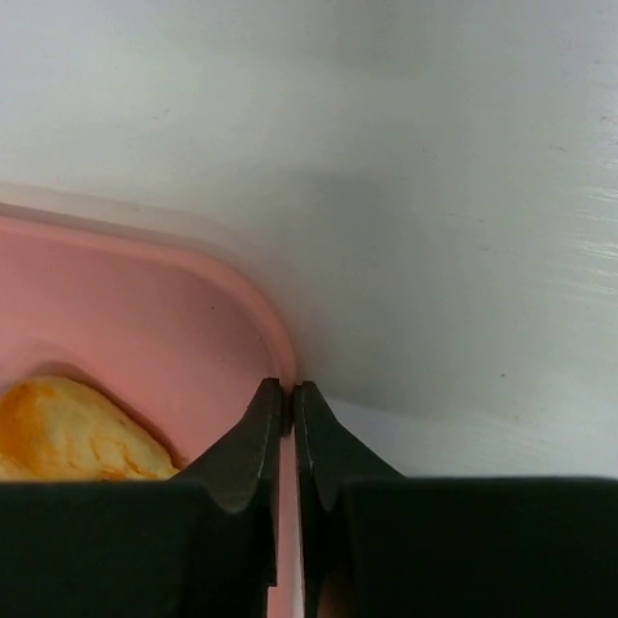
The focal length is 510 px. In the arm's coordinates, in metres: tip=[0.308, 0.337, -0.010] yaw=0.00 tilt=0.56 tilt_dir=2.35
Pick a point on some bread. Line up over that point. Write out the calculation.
Bread: at (52, 431)
Going straight down, the gripper lands at: (297, 378)
Offset right in the picture: about -0.083 m
Offset up in the picture: about -0.030 m
Picture right, in the arm's axes = (cos(yaw), sin(yaw)) = (cos(0.00), sin(0.00)) = (1.000, 0.000)
Picture up, in the arm's axes = (-sin(yaw), cos(yaw)) = (0.000, 1.000)
Move = offset right * picture right + offset up * picture up = -0.083 * (1.000, 0.000) + (-0.030) * (0.000, 1.000) = (-0.083, -0.030) m
New position = tip + move = (0.308, 0.337) + (-0.083, -0.030) = (0.225, 0.307) m
Length of the move = sqrt((-0.083)^2 + (-0.030)^2) = 0.088 m
Already lined up (within 0.02 m)? 0.088 >= 0.02, so no
